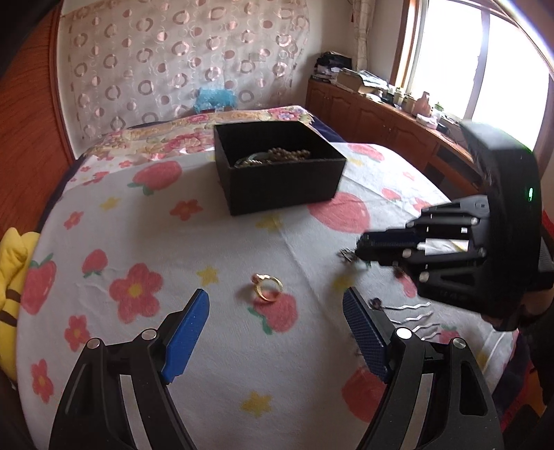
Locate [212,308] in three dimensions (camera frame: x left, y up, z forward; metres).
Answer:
(0.048, -0.056, 0.149)

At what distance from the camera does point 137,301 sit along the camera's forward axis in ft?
0.464

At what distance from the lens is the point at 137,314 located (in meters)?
0.134

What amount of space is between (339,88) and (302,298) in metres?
2.011

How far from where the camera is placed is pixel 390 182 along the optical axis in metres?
0.309

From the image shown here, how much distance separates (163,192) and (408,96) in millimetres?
1902

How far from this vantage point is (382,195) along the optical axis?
27.7cm

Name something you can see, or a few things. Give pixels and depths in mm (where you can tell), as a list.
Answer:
- gold ring (266, 287)
- yellow plush (14, 263)
- black open box (277, 170): 192 mm

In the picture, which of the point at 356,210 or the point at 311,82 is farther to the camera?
the point at 311,82

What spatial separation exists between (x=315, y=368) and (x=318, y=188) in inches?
7.05

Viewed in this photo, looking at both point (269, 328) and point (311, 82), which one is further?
point (311, 82)

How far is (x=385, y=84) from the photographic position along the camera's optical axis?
1.313 metres

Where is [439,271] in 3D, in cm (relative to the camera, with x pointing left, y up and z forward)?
(-10.9, -2.4, 11.0)

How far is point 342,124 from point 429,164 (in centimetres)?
89.5

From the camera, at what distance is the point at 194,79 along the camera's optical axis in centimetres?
144.3

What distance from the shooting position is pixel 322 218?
0.753 feet

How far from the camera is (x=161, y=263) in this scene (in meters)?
0.170
